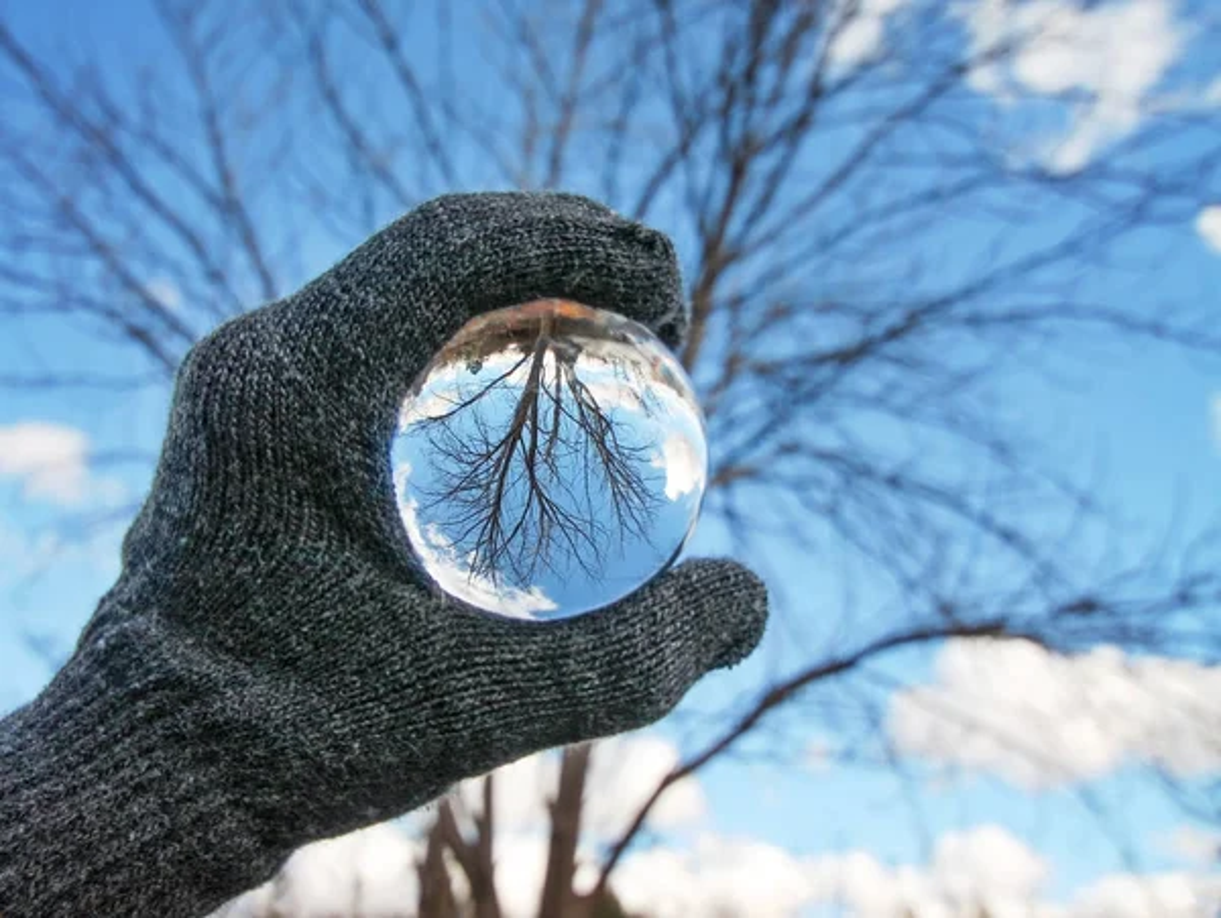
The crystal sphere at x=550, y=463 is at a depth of 35.3 cm.
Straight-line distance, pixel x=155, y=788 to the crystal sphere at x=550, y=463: 9.9 cm.
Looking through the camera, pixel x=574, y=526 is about 35.5 cm away.
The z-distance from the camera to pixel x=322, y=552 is 37.2 cm.
